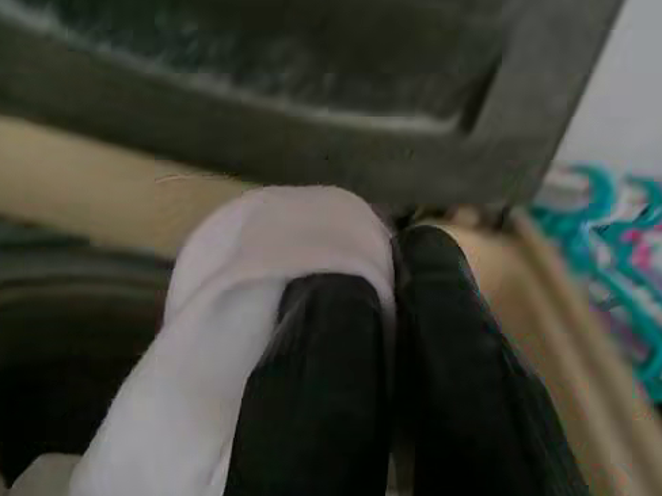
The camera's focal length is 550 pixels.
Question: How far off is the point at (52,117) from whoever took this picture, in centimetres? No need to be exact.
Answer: The point at (52,117) has a depth from the camera of 31 centimetres.

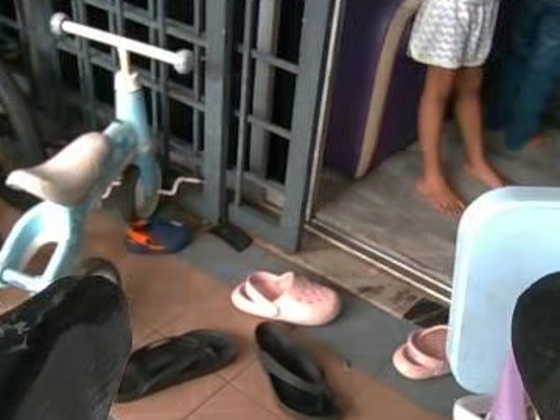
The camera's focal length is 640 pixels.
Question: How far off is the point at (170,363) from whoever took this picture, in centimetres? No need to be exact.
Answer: The point at (170,363) has a depth from the camera of 107 centimetres.

